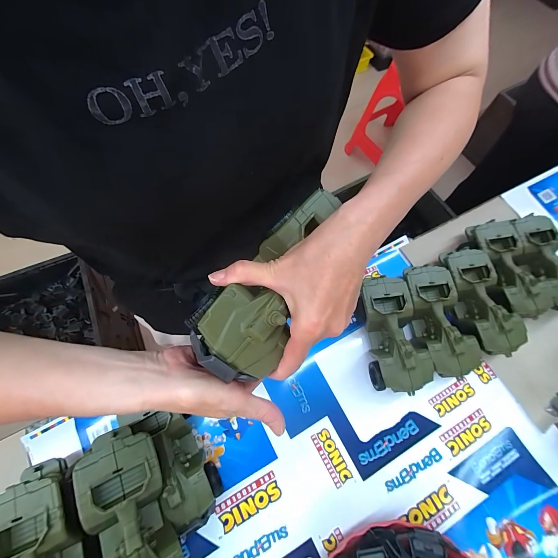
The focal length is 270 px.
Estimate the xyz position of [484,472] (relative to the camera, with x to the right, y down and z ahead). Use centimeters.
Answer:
(31.5, 29.5, 41.6)

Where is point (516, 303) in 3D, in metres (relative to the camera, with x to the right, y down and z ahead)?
(0.401, 0.042, 0.460)

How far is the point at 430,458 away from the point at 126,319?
3.480 feet

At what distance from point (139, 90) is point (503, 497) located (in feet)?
2.10

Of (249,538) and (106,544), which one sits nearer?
(106,544)

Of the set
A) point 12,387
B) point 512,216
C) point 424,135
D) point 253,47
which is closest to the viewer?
point 253,47

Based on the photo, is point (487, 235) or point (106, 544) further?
point (487, 235)

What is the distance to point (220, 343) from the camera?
0.21 m

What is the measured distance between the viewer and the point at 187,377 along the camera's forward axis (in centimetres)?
21.8

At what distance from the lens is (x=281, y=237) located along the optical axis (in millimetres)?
240

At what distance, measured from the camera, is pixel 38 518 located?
0.30 meters

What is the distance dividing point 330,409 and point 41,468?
38.5cm

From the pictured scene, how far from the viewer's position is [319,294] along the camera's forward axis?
0.20 meters

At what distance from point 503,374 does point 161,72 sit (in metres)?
0.62

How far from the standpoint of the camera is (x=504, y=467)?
42.1cm

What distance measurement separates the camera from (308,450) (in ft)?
1.39

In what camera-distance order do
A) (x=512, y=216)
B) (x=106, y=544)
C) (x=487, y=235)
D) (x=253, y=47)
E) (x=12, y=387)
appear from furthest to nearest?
(x=512, y=216) → (x=487, y=235) → (x=106, y=544) → (x=12, y=387) → (x=253, y=47)

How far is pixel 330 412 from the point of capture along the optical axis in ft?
1.45

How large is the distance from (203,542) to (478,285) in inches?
22.67

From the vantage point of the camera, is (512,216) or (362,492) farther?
(512,216)

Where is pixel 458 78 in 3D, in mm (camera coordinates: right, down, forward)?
(156, -175, 237)

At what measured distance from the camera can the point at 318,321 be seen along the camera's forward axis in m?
0.20

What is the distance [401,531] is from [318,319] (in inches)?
14.17
